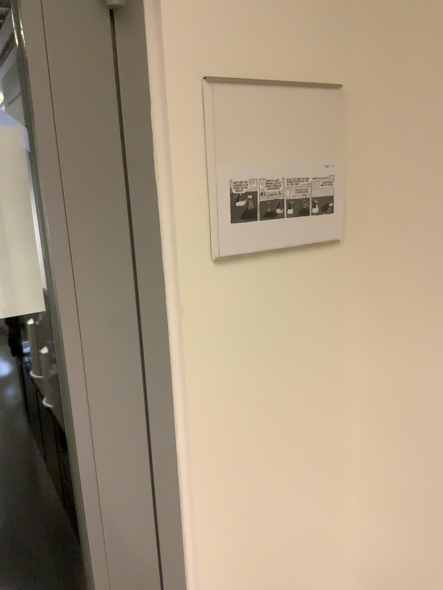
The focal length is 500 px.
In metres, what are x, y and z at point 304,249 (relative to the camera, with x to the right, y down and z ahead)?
(0.12, -0.06, 0.70)

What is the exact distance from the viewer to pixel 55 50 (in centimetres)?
51

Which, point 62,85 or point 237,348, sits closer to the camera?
point 62,85

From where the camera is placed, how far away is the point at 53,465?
8.57ft

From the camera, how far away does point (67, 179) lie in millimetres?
540

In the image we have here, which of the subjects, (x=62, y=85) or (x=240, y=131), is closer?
(x=62, y=85)

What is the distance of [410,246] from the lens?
66 cm

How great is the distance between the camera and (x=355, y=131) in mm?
705

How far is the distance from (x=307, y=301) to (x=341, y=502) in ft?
1.23

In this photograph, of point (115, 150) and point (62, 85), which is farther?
point (115, 150)

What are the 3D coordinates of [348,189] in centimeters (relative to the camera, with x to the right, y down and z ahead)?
(19, -15, 73)

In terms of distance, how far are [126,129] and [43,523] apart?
2.36m

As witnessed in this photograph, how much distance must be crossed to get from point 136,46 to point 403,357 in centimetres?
53

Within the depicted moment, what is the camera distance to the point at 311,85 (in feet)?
2.14

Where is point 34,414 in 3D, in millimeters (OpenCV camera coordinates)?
(-1077, 733, 2867)

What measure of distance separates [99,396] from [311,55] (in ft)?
1.69

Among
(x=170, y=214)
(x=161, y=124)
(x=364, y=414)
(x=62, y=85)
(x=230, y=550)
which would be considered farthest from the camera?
(x=364, y=414)

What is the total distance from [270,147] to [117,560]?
0.58 m

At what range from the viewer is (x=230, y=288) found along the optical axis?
648 millimetres

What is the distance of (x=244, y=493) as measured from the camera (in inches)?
28.7

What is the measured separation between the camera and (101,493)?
24.8 inches

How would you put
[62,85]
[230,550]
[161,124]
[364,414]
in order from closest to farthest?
[62,85] < [161,124] < [230,550] < [364,414]

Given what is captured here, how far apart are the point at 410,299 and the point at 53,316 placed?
1.54 ft
